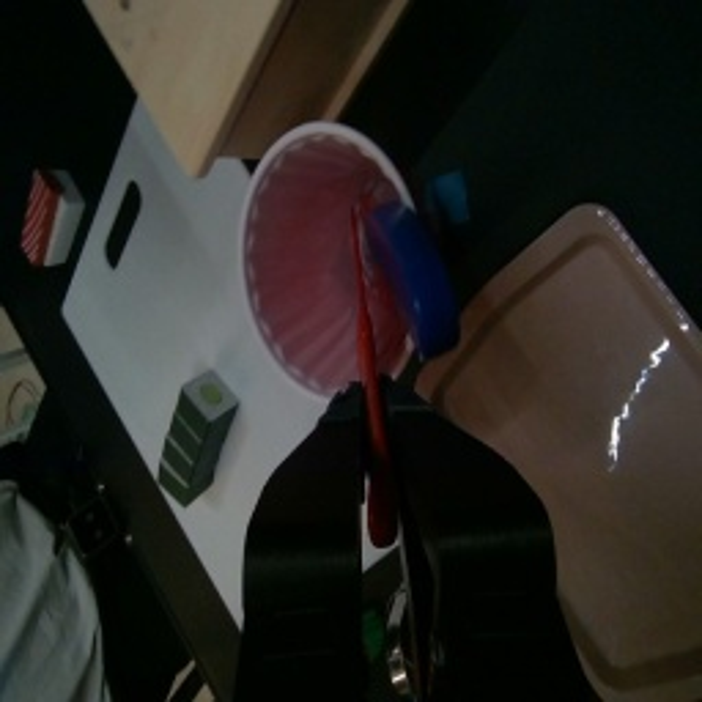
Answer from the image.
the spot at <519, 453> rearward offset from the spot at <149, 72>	4.0 cm
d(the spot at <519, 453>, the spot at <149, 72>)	27.2 cm
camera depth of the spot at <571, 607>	26.9 cm
